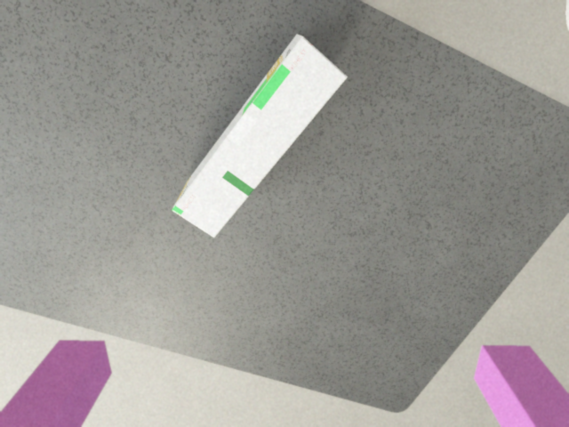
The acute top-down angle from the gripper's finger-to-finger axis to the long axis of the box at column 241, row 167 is 51 deg.
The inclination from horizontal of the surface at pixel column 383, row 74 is 0 deg.
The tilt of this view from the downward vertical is 26 deg.
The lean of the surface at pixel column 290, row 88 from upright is 90 deg.
